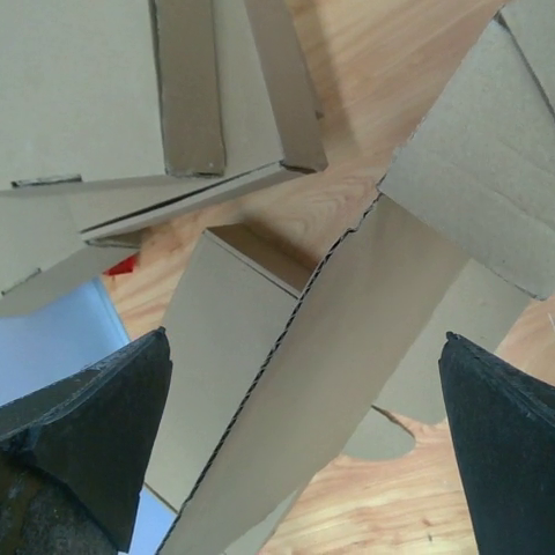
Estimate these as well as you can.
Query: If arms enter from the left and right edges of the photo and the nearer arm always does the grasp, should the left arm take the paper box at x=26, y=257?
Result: Yes
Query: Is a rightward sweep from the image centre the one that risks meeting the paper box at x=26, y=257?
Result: No
